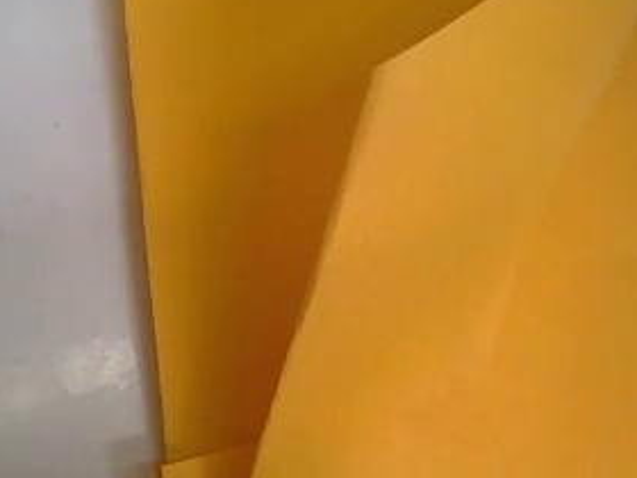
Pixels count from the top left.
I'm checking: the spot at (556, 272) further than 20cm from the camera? No.
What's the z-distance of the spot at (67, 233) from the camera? About 8.7cm.
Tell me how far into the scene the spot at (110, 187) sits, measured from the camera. 9.1cm from the camera.
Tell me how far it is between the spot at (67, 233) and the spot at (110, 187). That's roughly 0.7cm.
